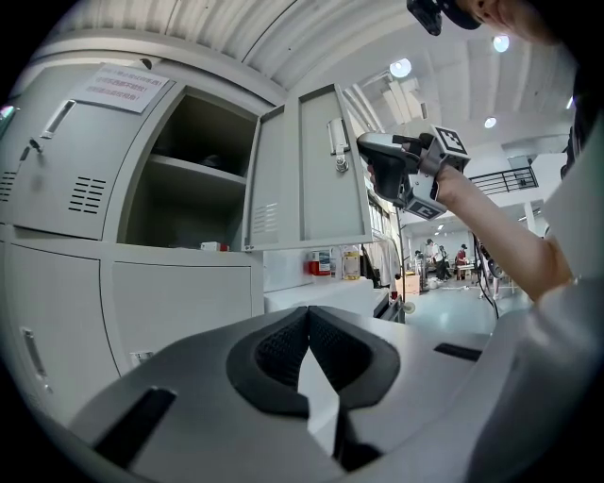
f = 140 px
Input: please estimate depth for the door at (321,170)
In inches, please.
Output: 10.2 inches
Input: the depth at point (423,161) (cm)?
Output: 16.0 centimetres
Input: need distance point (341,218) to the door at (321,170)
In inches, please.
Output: 4.2 inches
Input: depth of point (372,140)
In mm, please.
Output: 196 millimetres
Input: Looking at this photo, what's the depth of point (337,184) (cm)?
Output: 24.2 centimetres
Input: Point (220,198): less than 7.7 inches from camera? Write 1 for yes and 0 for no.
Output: 0
